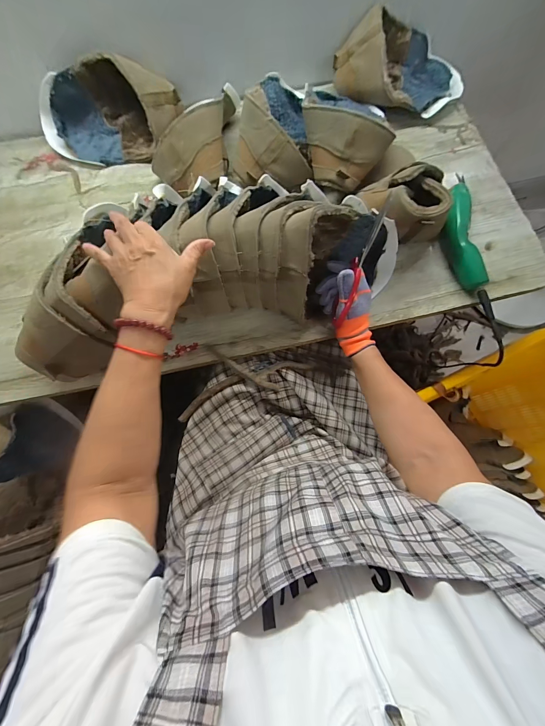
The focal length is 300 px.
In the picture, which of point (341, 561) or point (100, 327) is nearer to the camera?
point (341, 561)

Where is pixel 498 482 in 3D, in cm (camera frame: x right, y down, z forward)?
(61.2, 32.3, 80.9)

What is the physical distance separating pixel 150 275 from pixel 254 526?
0.912 feet

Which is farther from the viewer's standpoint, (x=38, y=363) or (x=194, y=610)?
(x=38, y=363)

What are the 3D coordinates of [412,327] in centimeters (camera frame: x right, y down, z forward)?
(49.8, -12.5, 106.6)

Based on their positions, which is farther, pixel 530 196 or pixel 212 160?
pixel 530 196

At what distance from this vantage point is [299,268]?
0.42m

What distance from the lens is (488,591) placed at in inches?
7.58

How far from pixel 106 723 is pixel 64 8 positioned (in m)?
0.95

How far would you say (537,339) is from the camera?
705mm

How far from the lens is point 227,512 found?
301 mm

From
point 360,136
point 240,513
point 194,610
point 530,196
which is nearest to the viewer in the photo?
point 194,610

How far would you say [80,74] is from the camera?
56.8 centimetres

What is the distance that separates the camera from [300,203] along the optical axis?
0.41 metres

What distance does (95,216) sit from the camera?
45.2 cm

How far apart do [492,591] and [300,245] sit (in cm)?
38.0

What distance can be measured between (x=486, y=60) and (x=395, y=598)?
213.6 cm

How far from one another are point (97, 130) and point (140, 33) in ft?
0.64

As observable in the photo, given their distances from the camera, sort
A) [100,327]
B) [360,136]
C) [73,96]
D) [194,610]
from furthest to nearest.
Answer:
1. [73,96]
2. [360,136]
3. [100,327]
4. [194,610]

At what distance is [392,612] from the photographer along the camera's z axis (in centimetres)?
18.6

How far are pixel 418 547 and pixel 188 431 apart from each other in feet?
1.22

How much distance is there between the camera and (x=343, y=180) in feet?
1.77

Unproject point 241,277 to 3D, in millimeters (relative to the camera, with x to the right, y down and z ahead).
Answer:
(-45, -124, 432)
